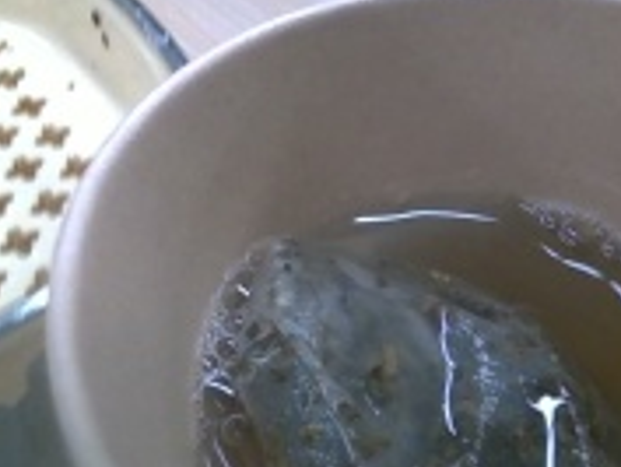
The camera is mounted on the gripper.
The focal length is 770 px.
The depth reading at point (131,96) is 17.8 cm.
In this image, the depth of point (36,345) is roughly 10.5 cm.
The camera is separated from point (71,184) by 17.0 cm.
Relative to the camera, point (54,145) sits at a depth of 18.1 cm.
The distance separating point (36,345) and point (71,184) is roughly 7.2 cm.
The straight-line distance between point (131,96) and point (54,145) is 2.1 cm.
